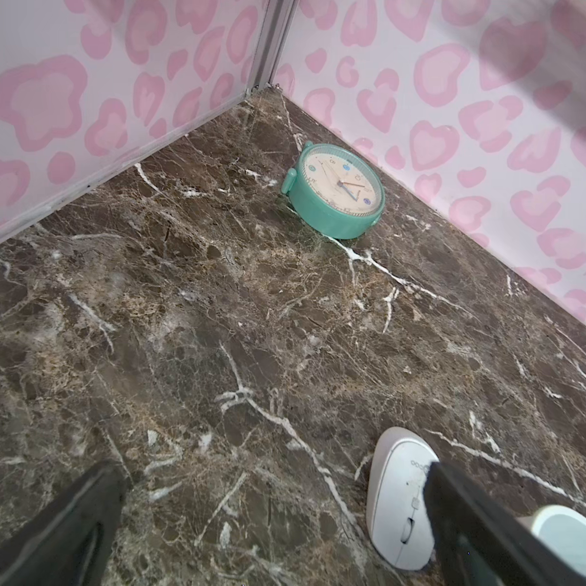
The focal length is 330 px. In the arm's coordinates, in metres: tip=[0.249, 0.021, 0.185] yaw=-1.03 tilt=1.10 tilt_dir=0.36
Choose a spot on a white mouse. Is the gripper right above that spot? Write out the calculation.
White mouse: pixel (396, 515)
Where the gripper would land: (190, 508)
Gap right in the image ≈ 0.153 m
Gap up in the image ≈ -0.003 m
Image right, in the arm's axes = (cos(yaw), sin(yaw)) = (cos(-1.03), sin(-1.03)) = (0.515, -0.857)
Image up, in the arm's axes = (-sin(yaw), cos(yaw)) = (0.857, 0.515)
Move = gap right * image right + gap up * image up = 0.153 * (0.515, -0.857) + (-0.003) * (0.857, 0.515) = (0.076, -0.133) m
Target = tip + move = (0.249, 0.021) + (0.076, -0.133) = (0.325, -0.112) m
Length of the move = sqrt(0.076^2 + (-0.133)^2) = 0.153 m
Lined up (within 0.02 m)? 0.153 >= 0.02, so no
